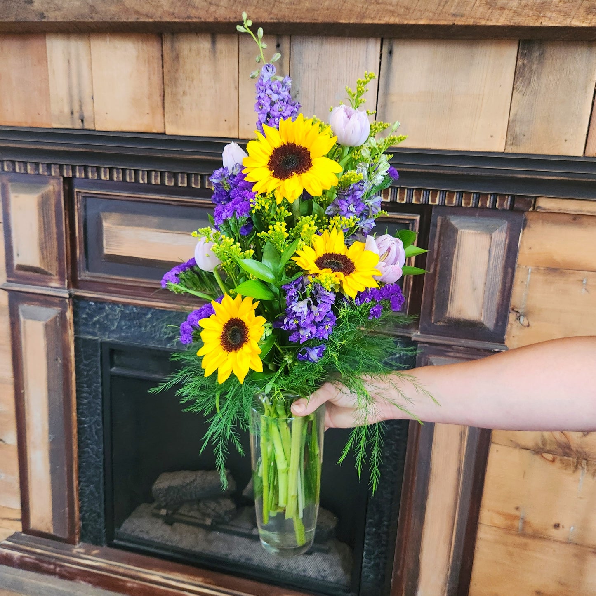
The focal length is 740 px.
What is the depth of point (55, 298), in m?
1.39
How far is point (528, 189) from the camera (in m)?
1.14
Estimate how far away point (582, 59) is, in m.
1.10
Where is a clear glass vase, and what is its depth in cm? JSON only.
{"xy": [286, 477], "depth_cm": 94.2}
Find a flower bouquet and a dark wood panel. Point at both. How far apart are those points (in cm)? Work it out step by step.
Flower bouquet: at (294, 293), depth ≈ 82.0 cm
Dark wood panel: at (45, 413), depth ≈ 146.9 cm
Difference in the image plane ≈ 54.9 cm
Depth difference = 146.9 - 82.0 = 64.9 cm
Straight-line distance = √(difference in the image plane² + depth difference²) = √(54.9² + 64.9²) = 85.0 cm
